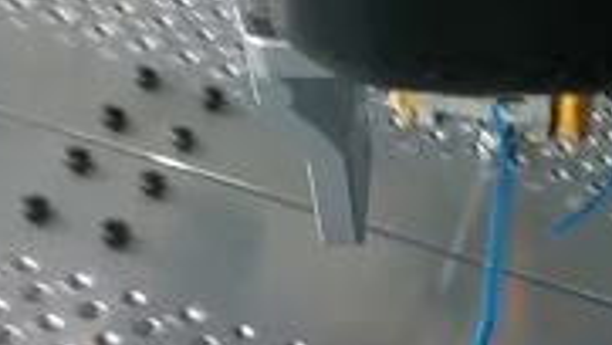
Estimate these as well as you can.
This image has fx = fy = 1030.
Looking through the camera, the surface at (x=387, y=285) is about 39.5 cm away.
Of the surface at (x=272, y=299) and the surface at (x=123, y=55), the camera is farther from the surface at (x=123, y=55).
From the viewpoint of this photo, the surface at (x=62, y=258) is 38.7 cm away.
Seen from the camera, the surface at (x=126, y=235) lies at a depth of 39.8 cm.
